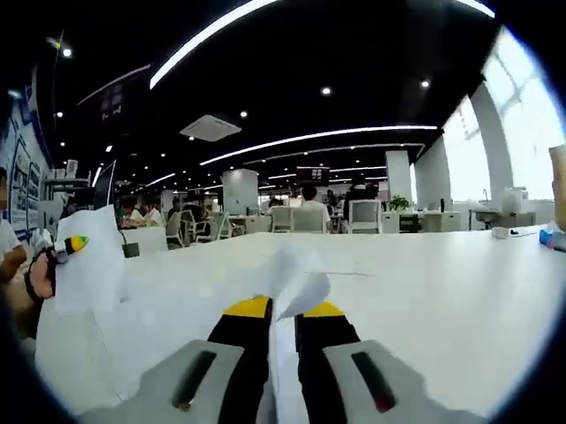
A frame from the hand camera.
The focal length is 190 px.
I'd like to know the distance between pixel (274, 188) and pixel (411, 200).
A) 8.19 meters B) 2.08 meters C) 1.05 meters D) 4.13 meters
D
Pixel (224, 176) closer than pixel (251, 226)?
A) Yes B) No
B
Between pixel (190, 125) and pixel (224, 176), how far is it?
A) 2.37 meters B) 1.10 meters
A
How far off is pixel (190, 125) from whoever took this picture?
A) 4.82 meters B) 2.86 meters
B
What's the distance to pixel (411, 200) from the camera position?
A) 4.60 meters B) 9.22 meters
A
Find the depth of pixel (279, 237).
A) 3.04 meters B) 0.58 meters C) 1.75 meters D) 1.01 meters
D
